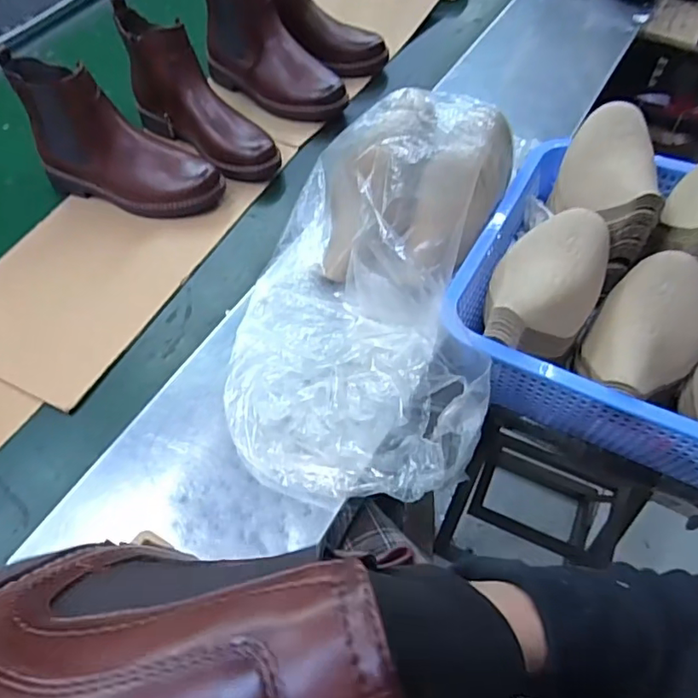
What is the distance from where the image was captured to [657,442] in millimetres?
542

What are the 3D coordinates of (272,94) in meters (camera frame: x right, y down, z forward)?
(-0.123, -0.404, 0.900)

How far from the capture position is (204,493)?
0.515 metres

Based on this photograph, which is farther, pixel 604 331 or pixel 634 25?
pixel 634 25

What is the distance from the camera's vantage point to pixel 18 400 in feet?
1.953

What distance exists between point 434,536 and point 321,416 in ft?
2.462

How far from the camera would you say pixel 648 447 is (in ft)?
1.834

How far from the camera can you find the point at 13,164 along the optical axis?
85.8cm

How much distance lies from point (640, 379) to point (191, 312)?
49.2cm

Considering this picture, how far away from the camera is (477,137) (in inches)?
24.31

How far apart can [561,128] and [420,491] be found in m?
0.628

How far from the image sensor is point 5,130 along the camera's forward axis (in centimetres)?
88.7

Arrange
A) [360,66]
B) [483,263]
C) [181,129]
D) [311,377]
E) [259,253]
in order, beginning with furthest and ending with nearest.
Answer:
[360,66]
[181,129]
[259,253]
[483,263]
[311,377]

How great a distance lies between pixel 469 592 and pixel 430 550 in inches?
39.52

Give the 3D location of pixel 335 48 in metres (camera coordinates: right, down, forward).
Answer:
(-0.022, -0.468, 0.892)

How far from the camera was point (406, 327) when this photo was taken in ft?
1.942

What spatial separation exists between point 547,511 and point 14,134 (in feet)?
4.230

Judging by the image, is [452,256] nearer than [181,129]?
Yes

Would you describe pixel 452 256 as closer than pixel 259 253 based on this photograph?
Yes

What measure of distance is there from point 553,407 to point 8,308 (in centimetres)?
65.5

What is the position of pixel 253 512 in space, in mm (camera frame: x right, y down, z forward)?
(-90, 154, 505)

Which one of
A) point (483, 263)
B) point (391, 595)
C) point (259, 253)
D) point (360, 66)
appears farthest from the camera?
point (360, 66)

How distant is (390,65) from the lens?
39.03 inches
